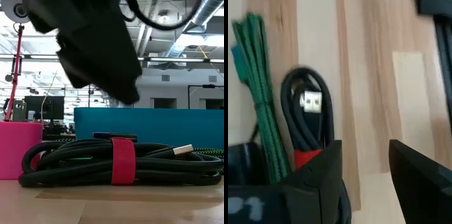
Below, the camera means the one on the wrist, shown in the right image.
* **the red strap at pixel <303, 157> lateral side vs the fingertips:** Left
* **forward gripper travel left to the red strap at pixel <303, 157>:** 18 millimetres
